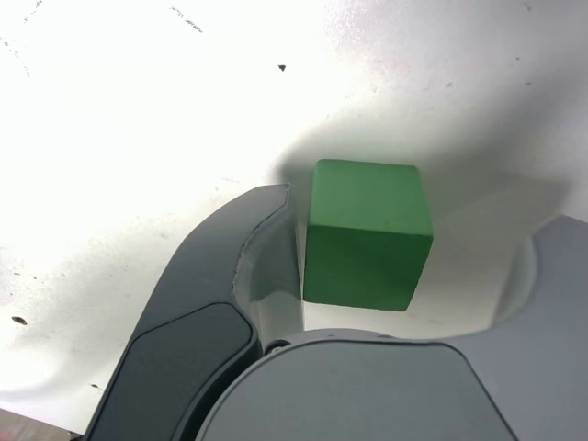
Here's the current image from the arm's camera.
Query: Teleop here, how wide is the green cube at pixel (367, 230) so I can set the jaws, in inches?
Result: 1.5
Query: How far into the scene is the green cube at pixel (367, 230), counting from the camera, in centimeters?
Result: 10.8
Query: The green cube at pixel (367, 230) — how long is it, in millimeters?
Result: 54
